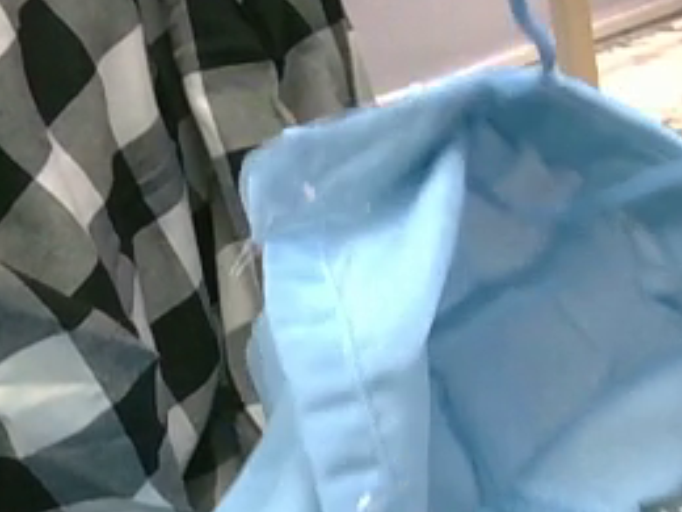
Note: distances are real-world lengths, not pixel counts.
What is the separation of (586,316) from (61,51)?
24.7cm

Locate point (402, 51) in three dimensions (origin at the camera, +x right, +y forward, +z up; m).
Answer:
(0.043, 0.797, 0.147)

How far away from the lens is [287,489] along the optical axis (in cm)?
25.8

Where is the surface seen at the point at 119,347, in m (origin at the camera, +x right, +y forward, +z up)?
(-0.075, 0.342, -0.031)

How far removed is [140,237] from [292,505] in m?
0.25

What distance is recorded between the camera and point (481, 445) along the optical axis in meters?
0.31

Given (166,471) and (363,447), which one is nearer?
(363,447)

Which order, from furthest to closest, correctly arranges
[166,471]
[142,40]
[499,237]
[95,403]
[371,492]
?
1. [142,40]
2. [166,471]
3. [95,403]
4. [499,237]
5. [371,492]

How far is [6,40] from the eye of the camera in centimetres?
40.0

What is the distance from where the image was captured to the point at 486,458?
310 mm

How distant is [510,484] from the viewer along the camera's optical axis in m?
0.31

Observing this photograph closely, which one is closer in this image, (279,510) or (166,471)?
(279,510)

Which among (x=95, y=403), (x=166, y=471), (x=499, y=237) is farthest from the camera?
(x=166, y=471)

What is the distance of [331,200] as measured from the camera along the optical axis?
0.848ft

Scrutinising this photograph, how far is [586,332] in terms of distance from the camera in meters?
0.30

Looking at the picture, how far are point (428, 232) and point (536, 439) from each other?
0.299ft

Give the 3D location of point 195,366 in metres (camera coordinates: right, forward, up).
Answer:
(-0.072, 0.503, -0.055)

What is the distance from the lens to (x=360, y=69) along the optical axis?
541 millimetres

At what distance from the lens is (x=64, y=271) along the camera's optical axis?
1.300 ft

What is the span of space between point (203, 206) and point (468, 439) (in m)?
0.24

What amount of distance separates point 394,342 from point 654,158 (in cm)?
8.8

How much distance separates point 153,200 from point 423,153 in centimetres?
24.7

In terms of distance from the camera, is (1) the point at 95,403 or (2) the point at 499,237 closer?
(2) the point at 499,237
